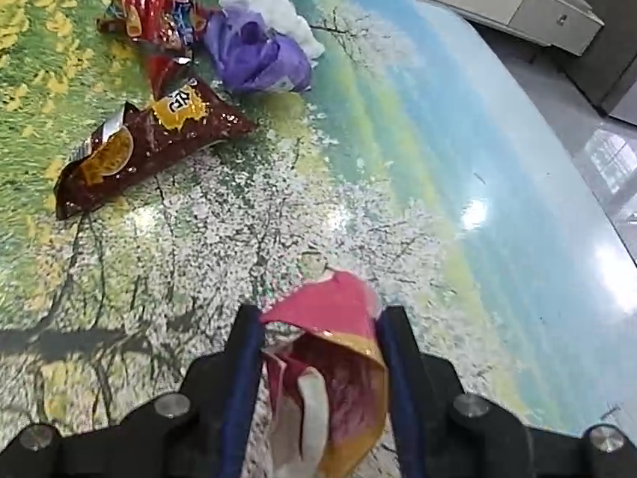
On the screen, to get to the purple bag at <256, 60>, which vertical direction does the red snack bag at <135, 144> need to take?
up
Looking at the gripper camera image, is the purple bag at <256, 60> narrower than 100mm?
yes
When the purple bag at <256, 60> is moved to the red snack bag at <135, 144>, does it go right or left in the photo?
left
